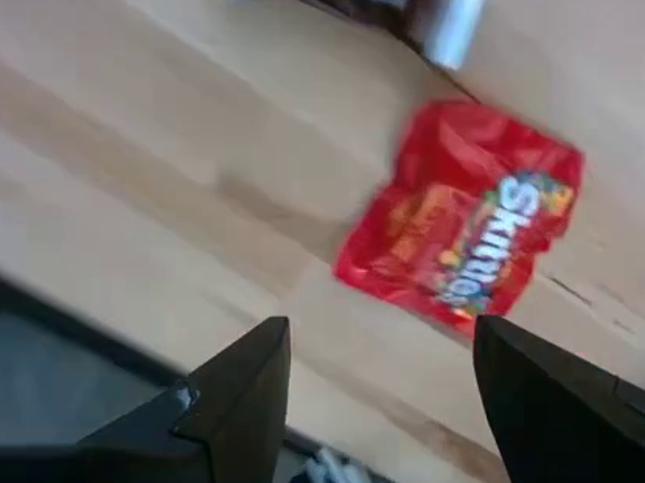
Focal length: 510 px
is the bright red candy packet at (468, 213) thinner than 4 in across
yes
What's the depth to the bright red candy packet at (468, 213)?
17.7 cm
